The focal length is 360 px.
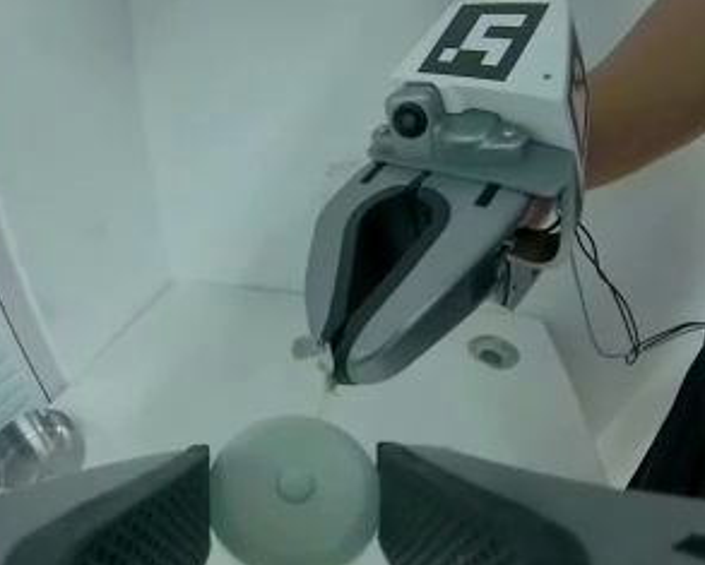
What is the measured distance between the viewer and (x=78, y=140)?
34.5 centimetres

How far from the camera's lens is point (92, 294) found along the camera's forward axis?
0.40 metres

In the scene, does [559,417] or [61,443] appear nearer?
[61,443]

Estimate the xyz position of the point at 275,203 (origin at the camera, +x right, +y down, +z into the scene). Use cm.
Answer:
(-10.9, -11.4, 50.2)

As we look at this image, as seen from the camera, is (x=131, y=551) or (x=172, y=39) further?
(x=172, y=39)

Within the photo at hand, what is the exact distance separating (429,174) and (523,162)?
4.6 cm

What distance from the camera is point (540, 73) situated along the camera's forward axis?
0.13 m

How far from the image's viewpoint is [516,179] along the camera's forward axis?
0.498 feet

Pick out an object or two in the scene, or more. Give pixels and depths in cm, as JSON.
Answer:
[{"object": "small round pale-green tape measure", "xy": [294, 494], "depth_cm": 9.5}]

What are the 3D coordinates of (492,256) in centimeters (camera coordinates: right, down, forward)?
(5.7, -1.0, 14.7)

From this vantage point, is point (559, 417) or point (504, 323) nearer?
point (559, 417)

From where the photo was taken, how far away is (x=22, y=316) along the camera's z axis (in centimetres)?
30.1

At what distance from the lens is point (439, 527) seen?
7.0 centimetres

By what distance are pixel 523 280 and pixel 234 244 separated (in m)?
0.43

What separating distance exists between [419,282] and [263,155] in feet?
1.30

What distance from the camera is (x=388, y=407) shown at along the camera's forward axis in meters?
0.38

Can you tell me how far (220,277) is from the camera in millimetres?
576

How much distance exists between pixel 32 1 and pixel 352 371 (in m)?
0.48
